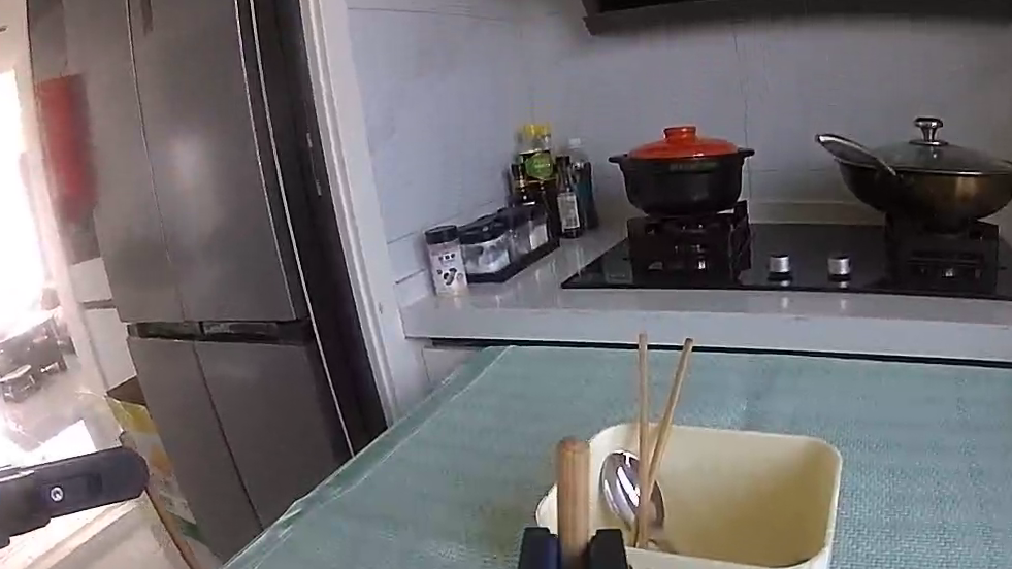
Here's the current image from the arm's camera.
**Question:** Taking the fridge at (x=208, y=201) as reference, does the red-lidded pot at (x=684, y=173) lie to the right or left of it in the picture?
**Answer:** right

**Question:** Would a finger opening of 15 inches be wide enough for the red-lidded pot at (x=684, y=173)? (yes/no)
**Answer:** yes

